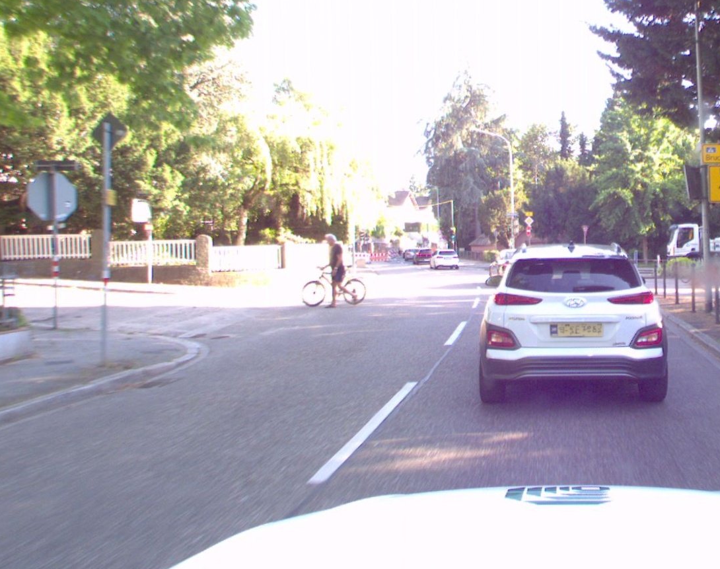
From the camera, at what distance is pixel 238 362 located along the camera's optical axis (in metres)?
10.2

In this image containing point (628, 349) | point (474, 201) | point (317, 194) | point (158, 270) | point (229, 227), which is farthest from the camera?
point (474, 201)

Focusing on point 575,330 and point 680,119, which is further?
point 680,119

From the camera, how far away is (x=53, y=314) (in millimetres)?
16774

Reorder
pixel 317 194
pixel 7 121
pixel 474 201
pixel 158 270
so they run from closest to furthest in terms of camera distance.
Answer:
1. pixel 7 121
2. pixel 158 270
3. pixel 317 194
4. pixel 474 201

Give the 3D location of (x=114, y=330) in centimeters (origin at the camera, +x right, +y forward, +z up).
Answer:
(-448, 1469, -84)

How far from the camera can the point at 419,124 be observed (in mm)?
74727

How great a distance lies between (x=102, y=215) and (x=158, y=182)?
6.36ft

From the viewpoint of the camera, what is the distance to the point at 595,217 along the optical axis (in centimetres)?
4770

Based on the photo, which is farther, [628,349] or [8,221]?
[8,221]

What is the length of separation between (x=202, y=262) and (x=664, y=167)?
35322mm

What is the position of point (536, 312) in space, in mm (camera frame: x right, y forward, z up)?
(1544, 5413, -249)

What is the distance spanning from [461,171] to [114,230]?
188 feet

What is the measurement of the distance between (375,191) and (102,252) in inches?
379

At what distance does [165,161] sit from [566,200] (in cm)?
3263

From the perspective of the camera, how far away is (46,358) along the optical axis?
10565 mm

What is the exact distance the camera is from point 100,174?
76.4 ft

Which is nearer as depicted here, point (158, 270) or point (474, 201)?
point (158, 270)

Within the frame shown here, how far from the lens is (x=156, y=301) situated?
63.4 feet

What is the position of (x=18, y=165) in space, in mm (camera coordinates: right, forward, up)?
(-9867, 23454, 3719)

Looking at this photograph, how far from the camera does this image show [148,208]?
23.8m

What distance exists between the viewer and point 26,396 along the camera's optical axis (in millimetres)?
8030

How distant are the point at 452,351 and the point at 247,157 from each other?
21057 millimetres
